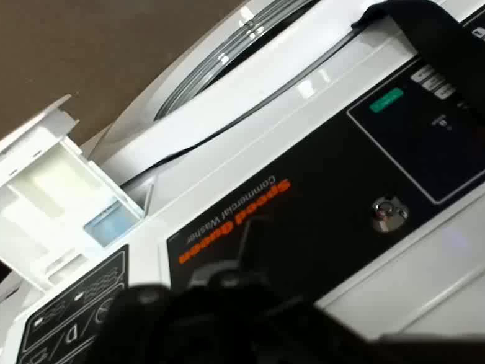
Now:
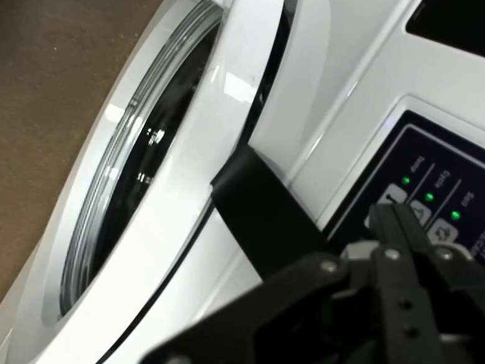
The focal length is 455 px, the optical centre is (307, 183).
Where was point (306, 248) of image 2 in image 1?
[445, 24]
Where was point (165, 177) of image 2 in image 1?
[323, 5]
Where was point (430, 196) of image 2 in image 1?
out of view
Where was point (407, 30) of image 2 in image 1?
out of view
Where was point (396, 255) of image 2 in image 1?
on the gripper
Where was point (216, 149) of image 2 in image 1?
[364, 3]
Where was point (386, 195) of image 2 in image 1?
out of view
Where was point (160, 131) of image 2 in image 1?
hidden
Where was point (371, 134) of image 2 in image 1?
out of view
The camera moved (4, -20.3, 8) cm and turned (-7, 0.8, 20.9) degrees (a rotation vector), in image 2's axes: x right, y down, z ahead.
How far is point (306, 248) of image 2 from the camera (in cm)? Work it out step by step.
In image 1: (445, 24)
Lens distortion: small
Corrected for the turn = (445, 24) rotated by (7, -0.8, -20.9) degrees = (366, -81)
Shift in y = -81 - 248 = -329 px
Pixels from centre = -81 - 183 = -264 px
Depth = (focal length * move down - pixels from centre * move ahead) / shift = (455 * (-20.3) - (-264) * 8) / (-329) = (-9236.5 - (-2112)) / (-329) = -7124.5 / (-329) = 21.7 cm
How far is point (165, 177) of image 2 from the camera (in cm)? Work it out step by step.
In image 1: (323, 5)
Lens distortion: small
Corrected for the turn = (323, 5) rotated by (7, -0.8, -20.9) degrees = (239, -54)
Shift in y = -54 - 177 = -231 px
Pixels from centre = -54 - 183 = -237 px
Depth = (focal length * move down - pixels from centre * move ahead) / shift = (455 * (-20.3) - (-237) * 8) / (-231) = (-9236.5 - (-1896)) / (-231) = -7340.5 / (-231) = 31.8 cm
